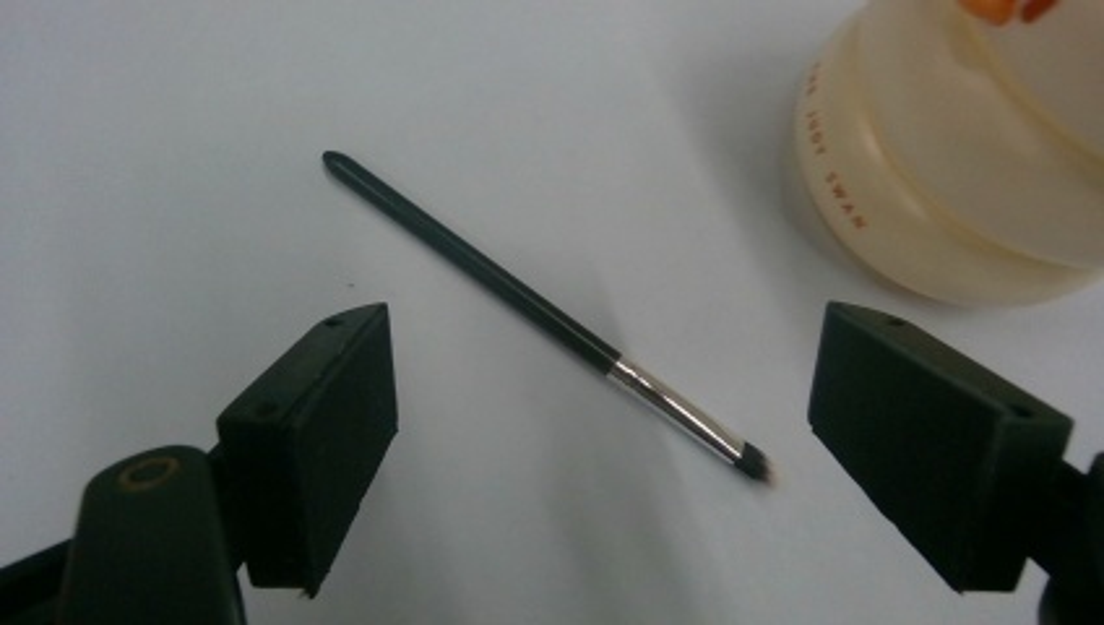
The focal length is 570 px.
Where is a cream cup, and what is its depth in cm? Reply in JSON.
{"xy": [962, 167], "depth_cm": 12.5}
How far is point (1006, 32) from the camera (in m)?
0.104
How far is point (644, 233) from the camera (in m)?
0.170
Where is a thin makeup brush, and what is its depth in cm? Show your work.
Location: (548, 319)
Edges: (323, 156), (770, 475)
Size in the image = sqrt((770 - 323)^2 + (475 - 156)^2) = 549 px
Real size: about 15.4 cm
Depth = focal length * real size / size in the image = 570 * 15.4 / 549 = 16.0 cm
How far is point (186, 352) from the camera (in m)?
0.149
